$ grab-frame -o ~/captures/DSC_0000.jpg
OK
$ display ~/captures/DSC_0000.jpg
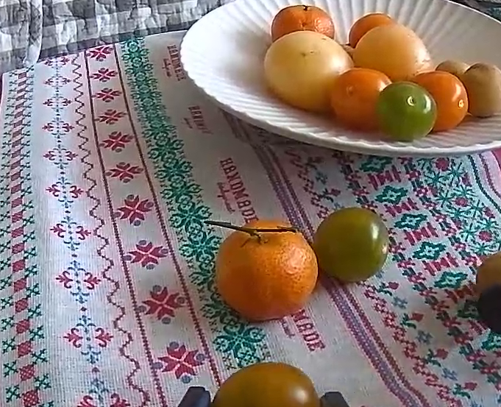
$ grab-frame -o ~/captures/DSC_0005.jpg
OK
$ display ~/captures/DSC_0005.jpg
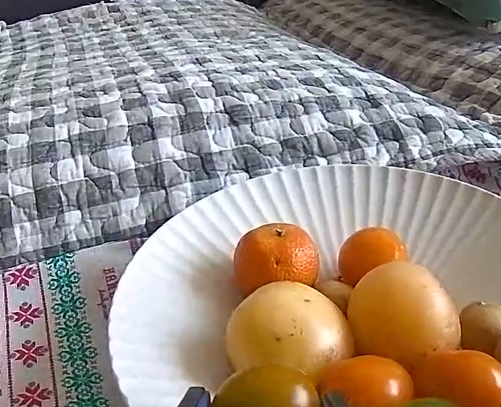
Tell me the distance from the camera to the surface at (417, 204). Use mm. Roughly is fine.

285 mm

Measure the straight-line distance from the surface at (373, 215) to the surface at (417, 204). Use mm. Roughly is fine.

25 mm

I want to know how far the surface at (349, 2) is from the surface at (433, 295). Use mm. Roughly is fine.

582 mm

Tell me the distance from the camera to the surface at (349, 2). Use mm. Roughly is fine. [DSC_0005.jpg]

691 mm

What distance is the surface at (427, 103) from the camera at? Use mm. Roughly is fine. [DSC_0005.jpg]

375 mm

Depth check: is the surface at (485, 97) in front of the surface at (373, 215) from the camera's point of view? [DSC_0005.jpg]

nope

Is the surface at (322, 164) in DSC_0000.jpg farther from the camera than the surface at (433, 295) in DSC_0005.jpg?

yep

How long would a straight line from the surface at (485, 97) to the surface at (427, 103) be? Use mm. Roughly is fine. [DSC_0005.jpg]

66 mm

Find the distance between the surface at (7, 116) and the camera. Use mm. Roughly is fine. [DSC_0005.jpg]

344 mm

